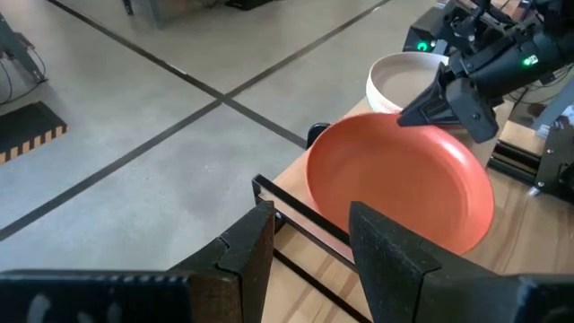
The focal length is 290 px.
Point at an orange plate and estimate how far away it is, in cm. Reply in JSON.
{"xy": [405, 170], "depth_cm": 35.9}
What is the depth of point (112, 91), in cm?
229.1
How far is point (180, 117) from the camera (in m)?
2.082
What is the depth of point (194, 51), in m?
2.765
